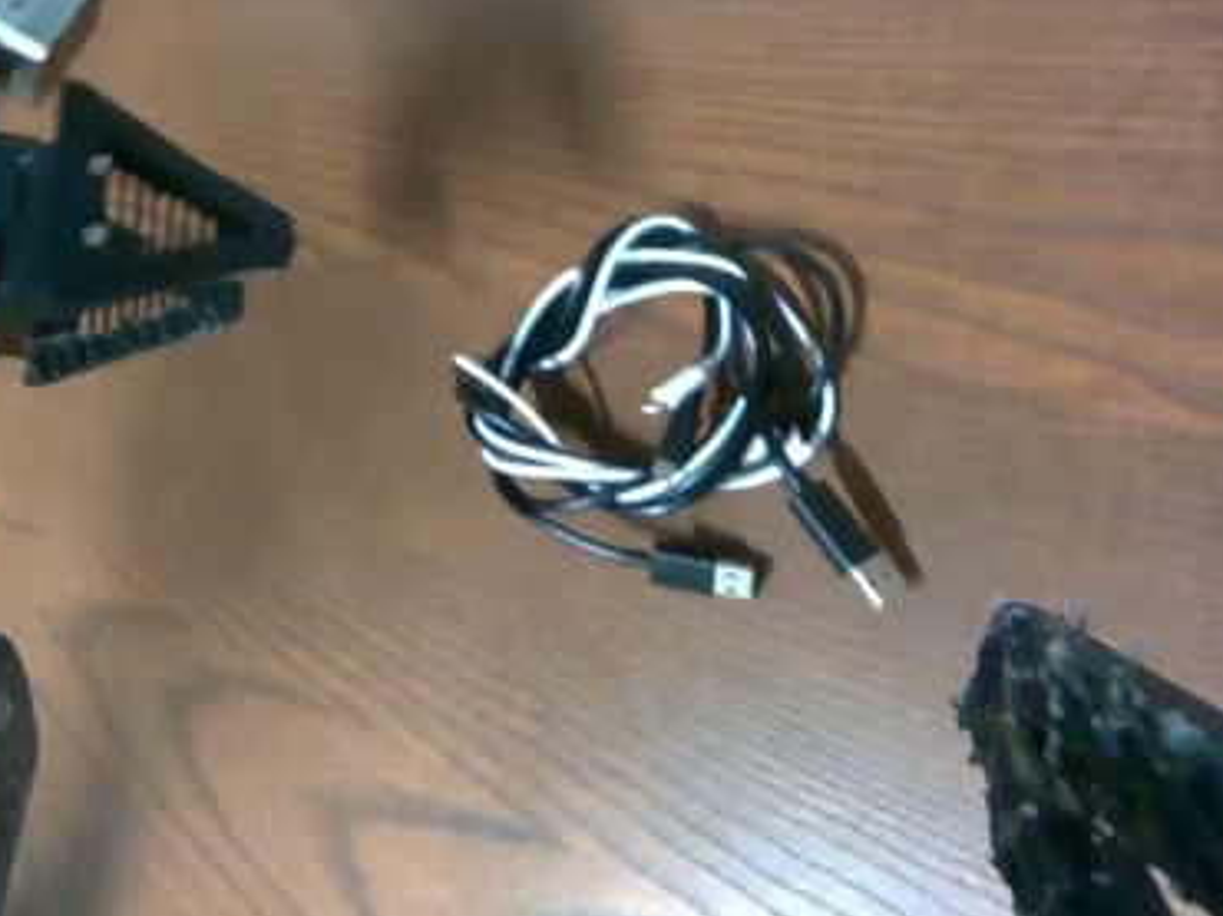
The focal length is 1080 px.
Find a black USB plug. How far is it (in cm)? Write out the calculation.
Pixel: (824, 514)
Edges: (800, 487), (887, 591)
Size in the image = sqrt((887 - 800)^2 + (591 - 487)^2) = 136 px
Real size ≈ 3.9 cm
Distance = focal length * real size / size in the image = 1080 * 3.9 / 136 = 31.0 cm
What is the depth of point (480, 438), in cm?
39.9
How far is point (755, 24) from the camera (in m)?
0.40
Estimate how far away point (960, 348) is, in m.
0.33
